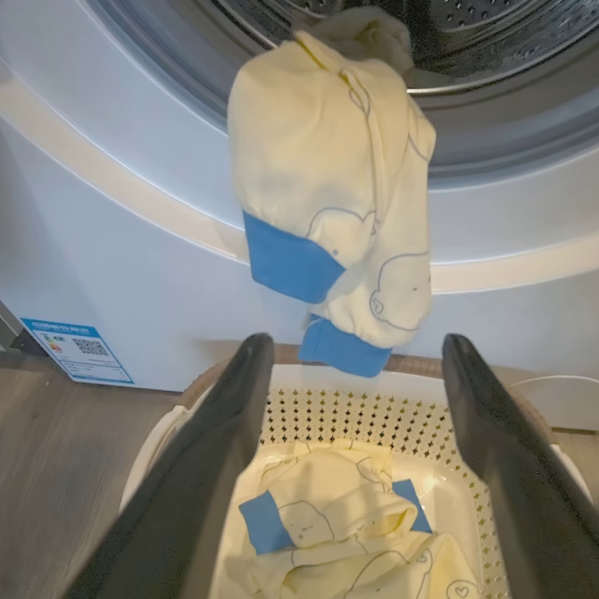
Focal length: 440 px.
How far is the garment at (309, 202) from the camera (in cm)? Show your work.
Physical span: about 10.6 cm
Edge pixels: (244, 216), (426, 179)
Apparent span = sqrt((426 - 244)^2 + (216 - 179)^2) = 186 px
Depth = focal length * physical span / apparent span = 440 * 10.6 / 186 = 25.1 cm
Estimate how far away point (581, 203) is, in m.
0.26
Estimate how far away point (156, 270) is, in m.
0.31
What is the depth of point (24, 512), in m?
0.41
